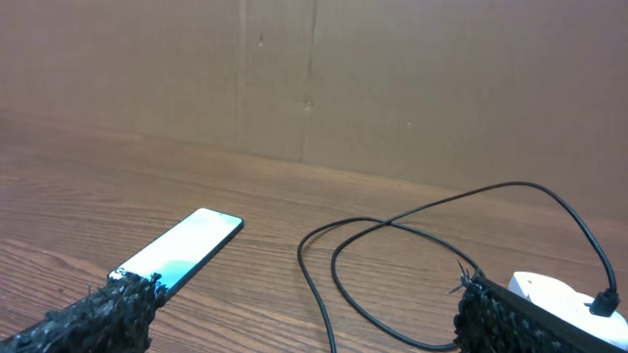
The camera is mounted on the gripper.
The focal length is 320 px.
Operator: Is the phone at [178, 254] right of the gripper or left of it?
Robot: left
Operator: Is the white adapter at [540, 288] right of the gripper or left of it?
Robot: right
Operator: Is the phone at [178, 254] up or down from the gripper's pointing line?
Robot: down
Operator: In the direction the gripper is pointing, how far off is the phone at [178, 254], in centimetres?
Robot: around 22.4 centimetres
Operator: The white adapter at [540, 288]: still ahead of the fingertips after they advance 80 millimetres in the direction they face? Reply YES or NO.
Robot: YES
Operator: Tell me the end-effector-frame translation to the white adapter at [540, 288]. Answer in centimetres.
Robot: 24.5 centimetres to the right, then 18.1 centimetres down, then 18.8 centimetres forward
